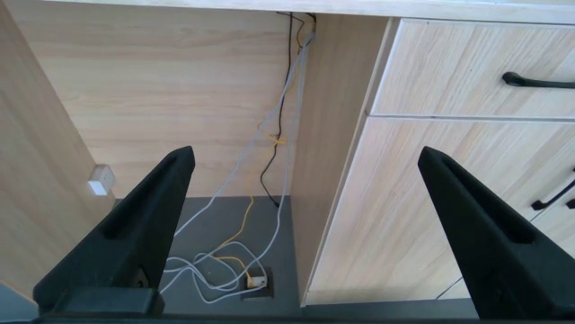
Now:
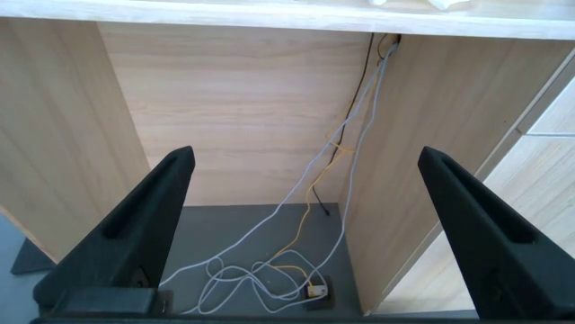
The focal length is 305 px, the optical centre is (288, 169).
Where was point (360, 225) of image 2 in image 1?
[298, 217]
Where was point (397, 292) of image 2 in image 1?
[320, 282]
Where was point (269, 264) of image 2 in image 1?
[211, 255]
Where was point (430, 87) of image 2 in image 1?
[329, 74]
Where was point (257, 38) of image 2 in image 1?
[176, 27]
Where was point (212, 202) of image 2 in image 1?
hidden
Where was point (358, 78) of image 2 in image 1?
[286, 69]
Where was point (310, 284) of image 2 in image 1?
[248, 275]
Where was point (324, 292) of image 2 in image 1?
[264, 284]
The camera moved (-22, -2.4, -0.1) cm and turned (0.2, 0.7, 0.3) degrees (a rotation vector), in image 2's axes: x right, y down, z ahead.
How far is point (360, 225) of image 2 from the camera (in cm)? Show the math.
In image 1: (298, 217)
Lens distortion: small
Without the rotation = (298, 217) rotated by (-0.2, -0.7, -0.3) degrees = (295, 218)
Parallax in x = 295 - 360 = -65 px
Pixels from centre = 295 - 288 = 7 px
Depth = (focal length · move right - pixels from centre · move ahead) / parallax = (305 · (-22) - 7 · (-0.1)) / (-65) = (-6710 - (-0.7)) / (-65) = -6709.3 / (-65) = 103.2 cm
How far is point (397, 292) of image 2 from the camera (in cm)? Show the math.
In image 1: (320, 282)
Lens distortion: small
Without the rotation = (320, 282) rotated by (-0.2, -0.7, -0.3) degrees = (317, 283)
Parallax in x = 317 - 397 = -80 px
Pixels from centre = 317 - 288 = 29 px
Depth = (focal length · move right - pixels from centre · move ahead) / parallax = (305 · (-22) - 29 · (-0.1)) / (-80) = (-6710 - (-2.9)) / (-80) = -6707.1 / (-80) = 83.8 cm
